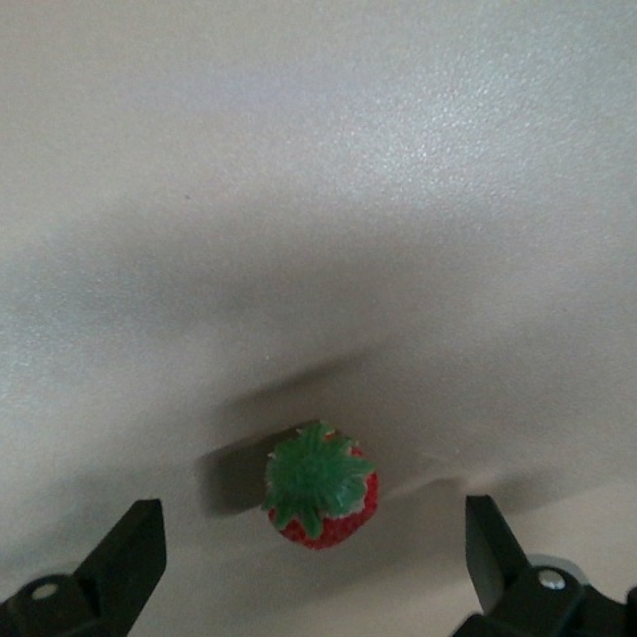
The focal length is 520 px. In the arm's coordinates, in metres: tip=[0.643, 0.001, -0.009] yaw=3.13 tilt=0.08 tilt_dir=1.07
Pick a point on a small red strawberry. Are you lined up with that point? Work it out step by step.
Small red strawberry: pixel (321, 478)
Going straight down, the gripper lands at: (315, 507)
Gap right in the picture ≈ 0.005 m
Gap up in the picture ≈ 0.022 m
Picture right, in the arm's axes = (cos(yaw), sin(yaw)) = (cos(3.13), sin(3.13)) = (-1.000, 0.012)
Picture up, in the arm's axes = (-sin(yaw), cos(yaw)) = (-0.012, -1.000)
Move = gap right × picture right + gap up × picture up = 0.005 × (-1.000, 0.012) + 0.022 × (-0.012, -1.000) = (-0.005, -0.022) m
New position = tip + move = (0.643, 0.001) + (-0.005, -0.022) = (0.638, -0.021) m
Distance to move = √((-0.005)² + (-0.022)²) = 0.023 m
Lined up (within 0.02 m)? 0.023 ≥ 0.02, so no
